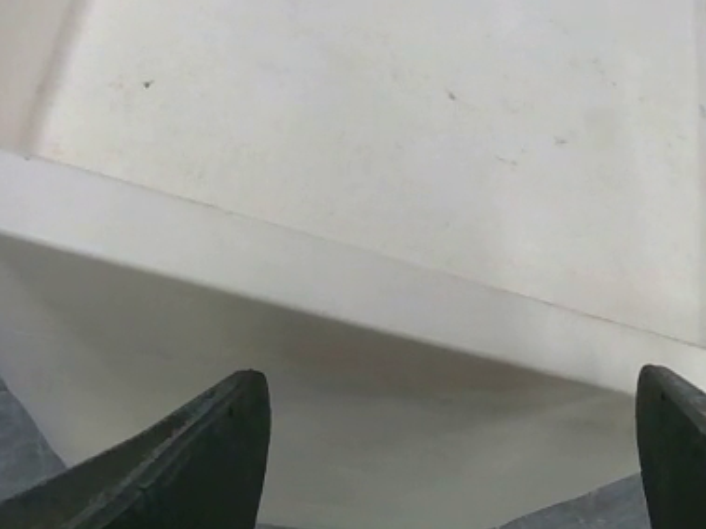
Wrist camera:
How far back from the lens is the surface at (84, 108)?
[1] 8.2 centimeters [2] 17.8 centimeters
[2]
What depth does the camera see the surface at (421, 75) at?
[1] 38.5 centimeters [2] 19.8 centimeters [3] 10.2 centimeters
[2]
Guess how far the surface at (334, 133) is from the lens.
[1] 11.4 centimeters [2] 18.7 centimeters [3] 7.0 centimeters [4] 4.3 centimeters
[2]
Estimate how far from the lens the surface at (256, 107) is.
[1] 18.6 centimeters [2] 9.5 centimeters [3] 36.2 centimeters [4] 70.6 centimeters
[1]
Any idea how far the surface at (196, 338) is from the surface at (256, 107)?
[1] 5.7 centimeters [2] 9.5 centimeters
[1]
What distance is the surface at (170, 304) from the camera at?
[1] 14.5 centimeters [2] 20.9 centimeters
[1]
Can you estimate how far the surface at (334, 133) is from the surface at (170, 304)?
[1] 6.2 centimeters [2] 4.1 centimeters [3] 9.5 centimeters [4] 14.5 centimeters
[1]
